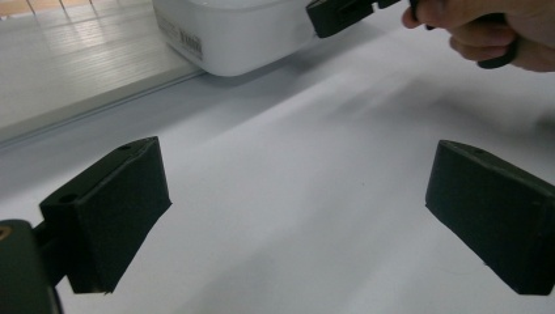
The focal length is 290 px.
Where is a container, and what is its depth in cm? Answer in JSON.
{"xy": [229, 34], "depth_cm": 19.6}
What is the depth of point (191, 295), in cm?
13.3
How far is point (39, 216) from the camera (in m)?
0.151
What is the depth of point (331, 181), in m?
0.186
